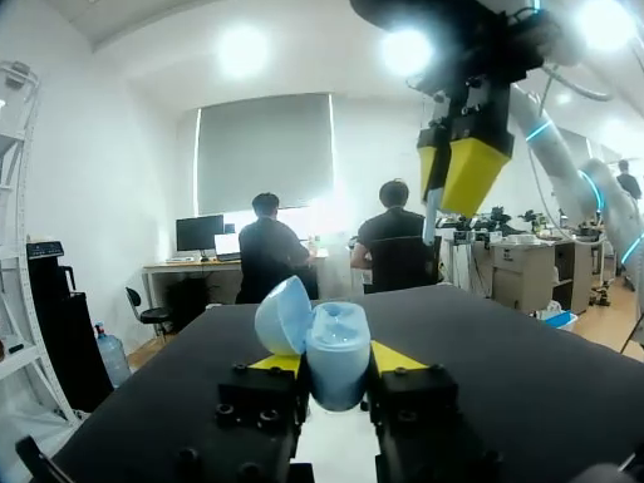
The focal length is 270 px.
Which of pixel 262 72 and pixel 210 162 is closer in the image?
pixel 262 72

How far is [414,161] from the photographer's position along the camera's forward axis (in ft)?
8.922

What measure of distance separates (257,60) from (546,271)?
2865mm

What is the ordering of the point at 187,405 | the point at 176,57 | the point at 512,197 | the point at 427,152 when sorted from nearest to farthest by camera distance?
the point at 427,152 → the point at 187,405 → the point at 176,57 → the point at 512,197

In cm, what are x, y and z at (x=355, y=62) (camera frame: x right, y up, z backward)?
(29.7, 171.3, -208.3)

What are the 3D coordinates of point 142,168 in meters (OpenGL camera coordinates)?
(-1.743, 0.700, -2.054)

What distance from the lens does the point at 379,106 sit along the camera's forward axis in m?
2.689

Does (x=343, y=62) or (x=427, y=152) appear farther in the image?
(x=343, y=62)

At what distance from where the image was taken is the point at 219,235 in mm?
2249

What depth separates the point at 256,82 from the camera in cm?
232.2

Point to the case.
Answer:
(338, 349)

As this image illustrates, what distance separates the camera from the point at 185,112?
2.634 metres

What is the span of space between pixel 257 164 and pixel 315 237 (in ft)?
3.469

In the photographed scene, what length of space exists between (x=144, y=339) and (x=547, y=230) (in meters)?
3.664

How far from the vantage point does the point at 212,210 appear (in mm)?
2695

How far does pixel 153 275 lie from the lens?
84.10 inches

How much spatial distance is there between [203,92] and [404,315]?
9.505ft

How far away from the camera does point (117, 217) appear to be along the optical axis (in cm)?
171.5
